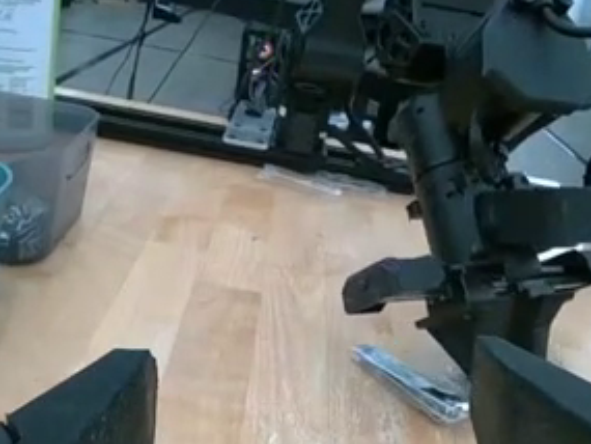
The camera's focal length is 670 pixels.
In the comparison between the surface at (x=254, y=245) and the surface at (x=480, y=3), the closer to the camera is the surface at (x=480, y=3).
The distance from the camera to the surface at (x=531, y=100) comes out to 34.4 cm.
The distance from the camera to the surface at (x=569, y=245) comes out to 35.3 cm.
